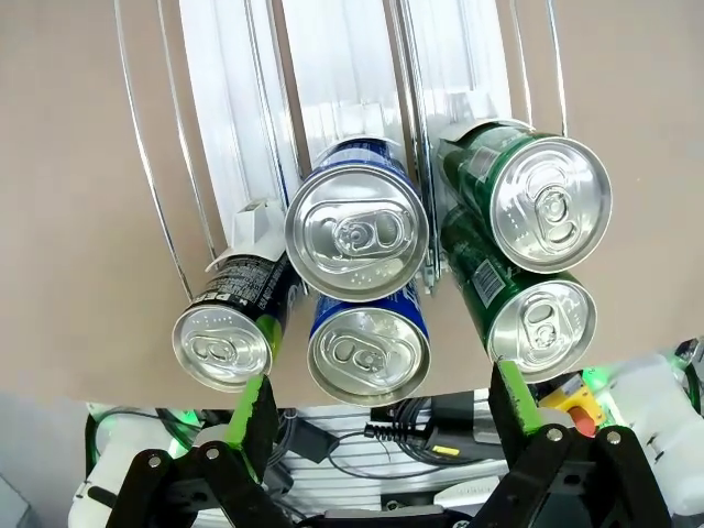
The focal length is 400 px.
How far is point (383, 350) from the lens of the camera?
0.159 meters

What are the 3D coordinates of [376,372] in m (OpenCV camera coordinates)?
(0.011, 0.043, 0.163)

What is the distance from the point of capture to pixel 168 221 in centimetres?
29.0

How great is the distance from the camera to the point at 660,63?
21.7 centimetres

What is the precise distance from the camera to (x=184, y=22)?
222 millimetres

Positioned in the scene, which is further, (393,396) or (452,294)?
(452,294)

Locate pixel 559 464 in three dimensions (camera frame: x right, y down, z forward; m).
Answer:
(0.051, 0.048, 0.080)

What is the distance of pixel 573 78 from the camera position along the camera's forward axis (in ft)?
0.764

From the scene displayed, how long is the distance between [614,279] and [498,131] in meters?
0.218

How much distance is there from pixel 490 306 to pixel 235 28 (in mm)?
232

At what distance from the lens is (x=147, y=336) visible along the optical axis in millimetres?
338

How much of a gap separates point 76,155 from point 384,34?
0.856ft

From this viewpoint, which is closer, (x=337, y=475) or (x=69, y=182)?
(x=69, y=182)

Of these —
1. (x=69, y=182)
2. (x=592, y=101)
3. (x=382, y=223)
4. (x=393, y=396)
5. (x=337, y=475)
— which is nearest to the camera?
(x=382, y=223)

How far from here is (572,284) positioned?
14.4 cm

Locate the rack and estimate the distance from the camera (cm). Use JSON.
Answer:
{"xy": [330, 66], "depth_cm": 23.6}

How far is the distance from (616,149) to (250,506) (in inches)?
12.64

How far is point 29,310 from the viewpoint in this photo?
33.9 centimetres
